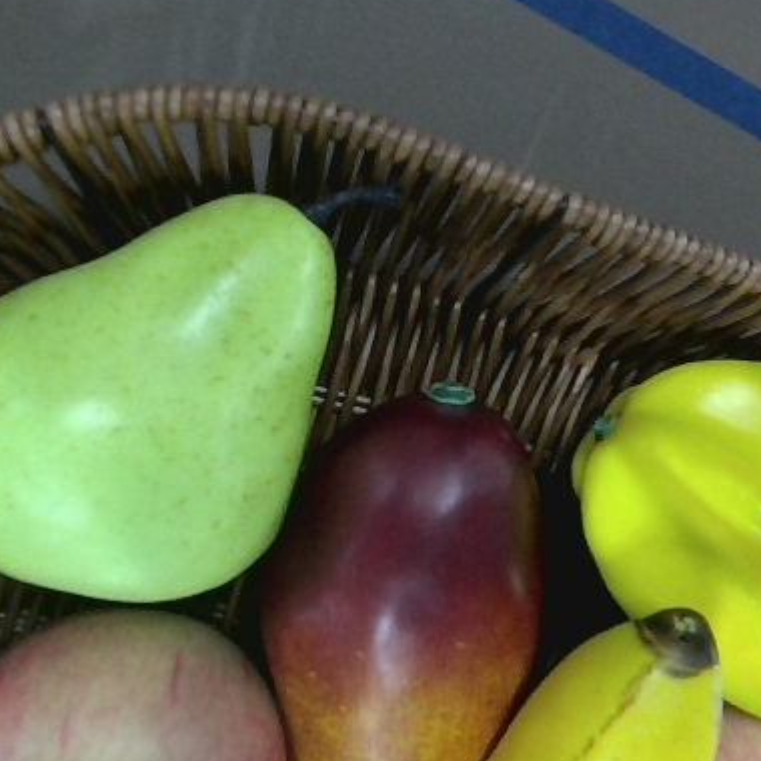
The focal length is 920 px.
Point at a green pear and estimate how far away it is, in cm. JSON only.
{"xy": [113, 419], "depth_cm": 16.5}
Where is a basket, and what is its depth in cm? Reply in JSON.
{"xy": [541, 295], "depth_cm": 21.8}
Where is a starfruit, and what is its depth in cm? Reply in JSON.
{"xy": [749, 495], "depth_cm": 19.1}
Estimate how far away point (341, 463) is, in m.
0.199
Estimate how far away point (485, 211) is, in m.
0.194
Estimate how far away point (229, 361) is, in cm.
17.4
